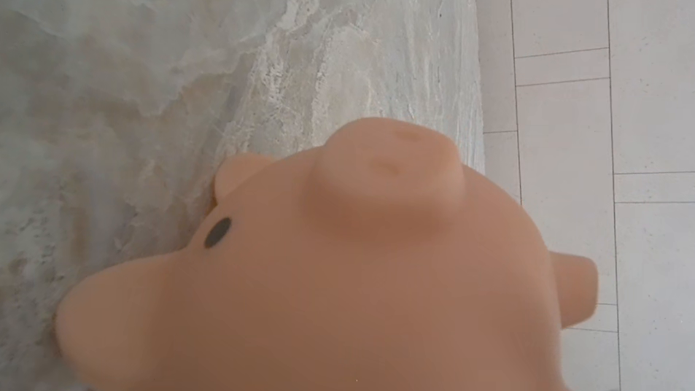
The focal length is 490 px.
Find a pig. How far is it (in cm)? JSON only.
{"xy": [367, 325], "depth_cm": 7.5}
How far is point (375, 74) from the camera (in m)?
0.279
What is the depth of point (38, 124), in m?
0.101
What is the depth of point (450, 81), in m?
0.463
